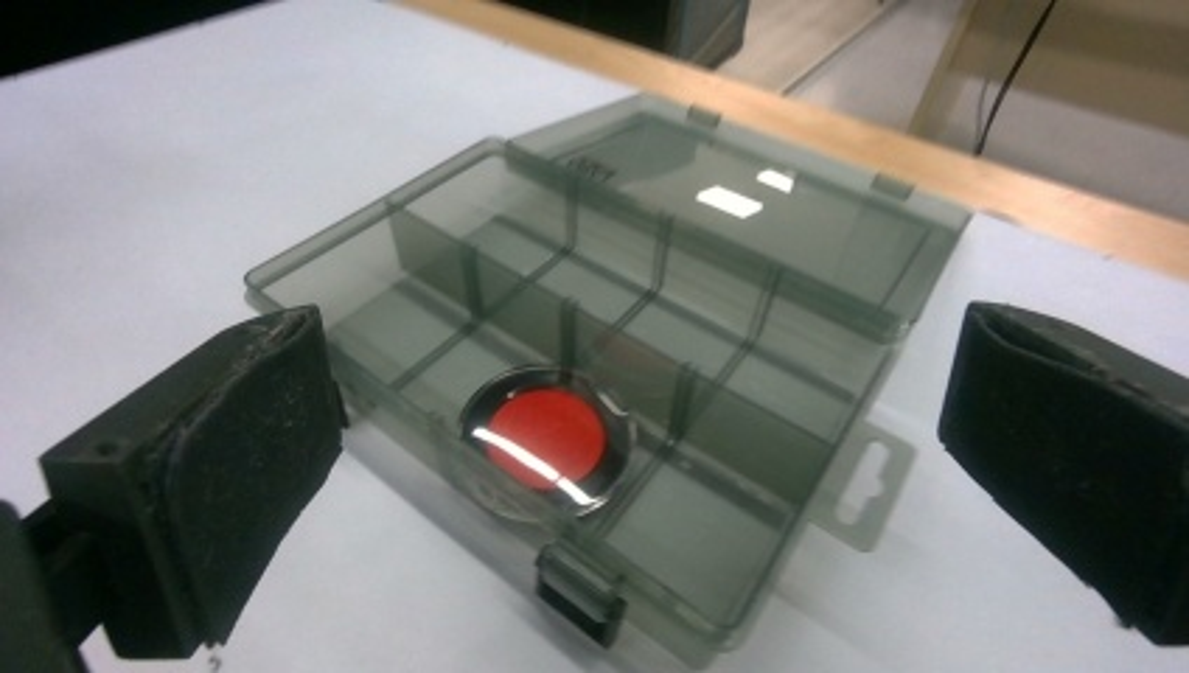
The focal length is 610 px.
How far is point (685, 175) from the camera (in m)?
0.341
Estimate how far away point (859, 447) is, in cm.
18.2
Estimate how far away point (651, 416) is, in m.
0.221
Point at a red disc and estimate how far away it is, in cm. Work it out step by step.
Position in the image: (548, 450)
Edges: (494, 440), (604, 440)
Size in pixels = 604 - 494 = 110 px
Physical size ~ 3.8 cm
Depth = focal length * physical size / size in pixels = 610 * 3.8 / 110 = 21.1 cm
